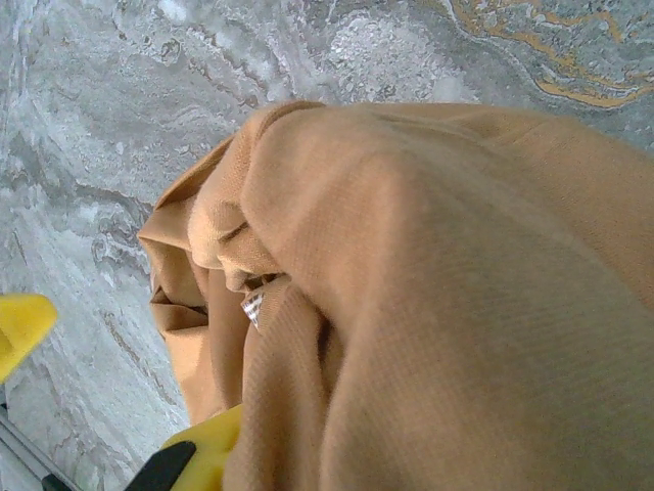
What's the distance to the spot at pixel [570, 355] from the camera position?
1: 6.5 centimeters
2: 19.2 centimeters
3: 13.3 centimeters
4: 9.3 centimeters
1
Tell me how far into the scene the spot at pixel [32, 148] sits, measured from the camera.
1: 306.6 centimeters
2: 157.5 centimeters
3: 41.6 centimeters
4: 80.9 centimeters
3
distance the spot at pixel [10, 186] and the spot at pixel [346, 263]
1: 54.7 centimeters
2: 238.4 centimeters
3: 114.2 centimeters
1
